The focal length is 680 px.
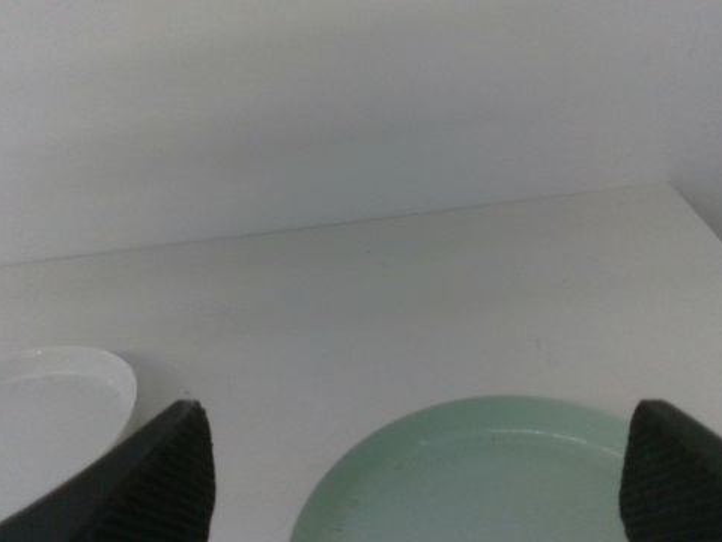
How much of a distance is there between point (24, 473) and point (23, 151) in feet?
1.128

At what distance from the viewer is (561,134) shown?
1.969ft

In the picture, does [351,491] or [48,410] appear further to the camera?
[48,410]

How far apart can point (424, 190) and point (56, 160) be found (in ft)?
1.108

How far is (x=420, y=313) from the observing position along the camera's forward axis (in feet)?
1.593

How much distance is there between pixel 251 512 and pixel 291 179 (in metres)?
0.355

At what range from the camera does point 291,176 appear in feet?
2.060

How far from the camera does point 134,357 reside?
1.610 ft

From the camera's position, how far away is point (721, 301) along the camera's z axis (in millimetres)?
441

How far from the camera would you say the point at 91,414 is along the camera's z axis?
16.99 inches

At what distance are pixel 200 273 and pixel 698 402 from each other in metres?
0.408

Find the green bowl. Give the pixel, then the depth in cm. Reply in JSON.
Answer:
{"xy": [486, 467], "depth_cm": 33.8}

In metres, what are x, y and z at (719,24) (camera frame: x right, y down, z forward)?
(0.292, -0.200, 0.552)

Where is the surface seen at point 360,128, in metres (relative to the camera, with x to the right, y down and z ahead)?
(-0.001, -0.126, 0.604)

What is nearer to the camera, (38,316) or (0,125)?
(38,316)

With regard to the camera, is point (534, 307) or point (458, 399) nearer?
point (458, 399)

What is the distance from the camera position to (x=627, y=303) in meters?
0.456

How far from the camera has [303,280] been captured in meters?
0.561
